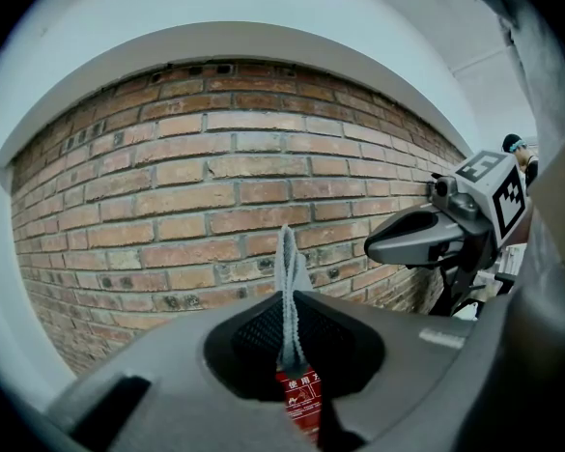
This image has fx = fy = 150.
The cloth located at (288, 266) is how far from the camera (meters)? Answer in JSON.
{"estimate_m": 0.106}
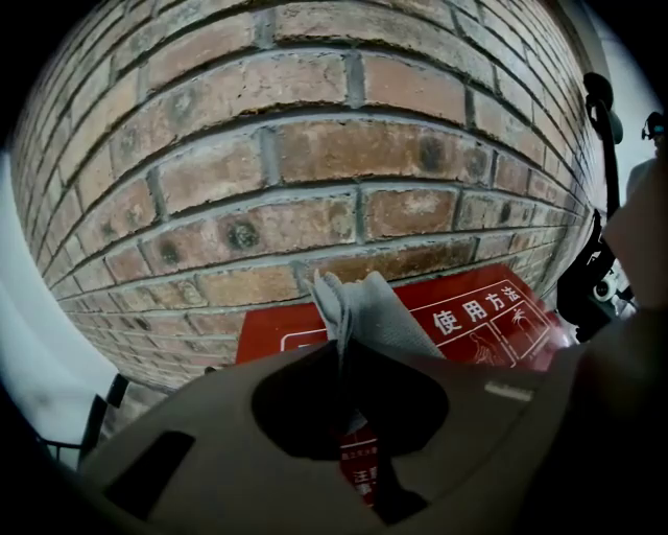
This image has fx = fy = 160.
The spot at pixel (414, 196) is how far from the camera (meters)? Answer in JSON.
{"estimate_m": 0.136}
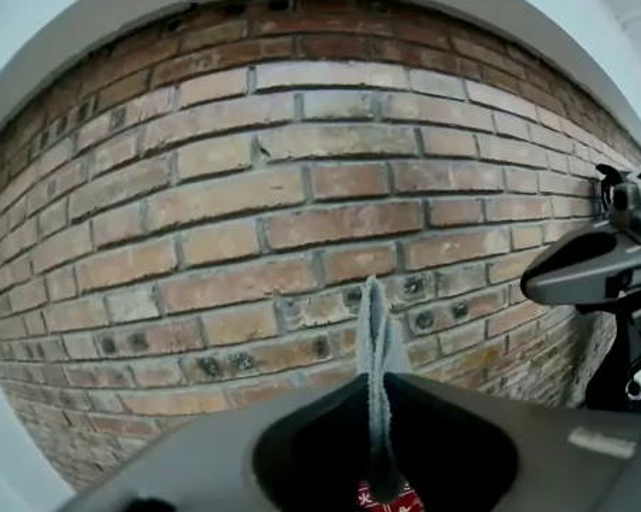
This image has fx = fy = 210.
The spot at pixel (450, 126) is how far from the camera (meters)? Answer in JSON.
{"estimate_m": 0.294}
